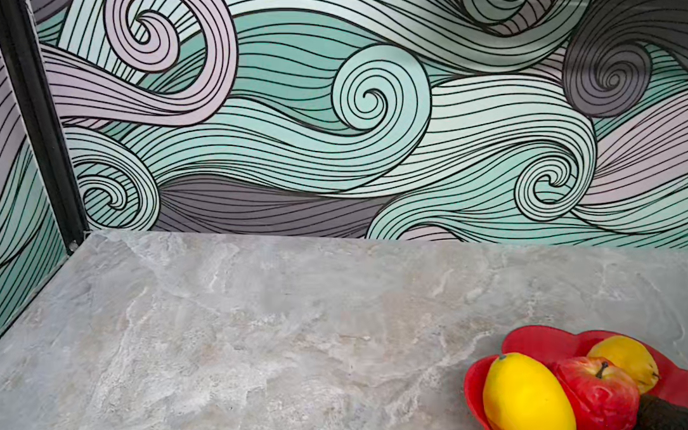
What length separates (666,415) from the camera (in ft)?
1.104

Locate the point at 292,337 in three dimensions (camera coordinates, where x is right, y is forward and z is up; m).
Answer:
(-0.058, 0.460, -0.129)

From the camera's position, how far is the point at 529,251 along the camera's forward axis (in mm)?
655

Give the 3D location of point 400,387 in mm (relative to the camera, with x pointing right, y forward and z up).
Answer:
(56, 407, -162)

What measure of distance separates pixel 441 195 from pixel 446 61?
178mm

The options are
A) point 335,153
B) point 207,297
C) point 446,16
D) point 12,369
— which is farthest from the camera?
point 335,153

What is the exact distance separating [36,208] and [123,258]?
0.459ft

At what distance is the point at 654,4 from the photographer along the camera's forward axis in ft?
1.903

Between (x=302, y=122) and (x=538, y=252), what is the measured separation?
397 millimetres

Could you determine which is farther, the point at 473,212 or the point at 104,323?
the point at 473,212

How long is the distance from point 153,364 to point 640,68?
70.0cm

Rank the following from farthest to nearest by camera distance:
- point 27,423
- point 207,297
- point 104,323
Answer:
point 207,297
point 104,323
point 27,423

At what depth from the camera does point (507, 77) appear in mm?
612

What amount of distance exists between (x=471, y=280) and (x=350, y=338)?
205 mm

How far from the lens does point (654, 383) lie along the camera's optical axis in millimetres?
383

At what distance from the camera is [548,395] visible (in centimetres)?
31.3

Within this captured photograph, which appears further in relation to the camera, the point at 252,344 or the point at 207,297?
the point at 207,297

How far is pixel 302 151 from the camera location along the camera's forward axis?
0.636 m

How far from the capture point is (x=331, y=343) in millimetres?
455

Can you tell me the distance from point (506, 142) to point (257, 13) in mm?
379

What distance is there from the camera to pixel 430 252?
0.637m

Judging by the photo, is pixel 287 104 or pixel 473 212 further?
pixel 473 212

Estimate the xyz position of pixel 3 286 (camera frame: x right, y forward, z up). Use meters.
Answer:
(-0.425, 0.512, -0.086)
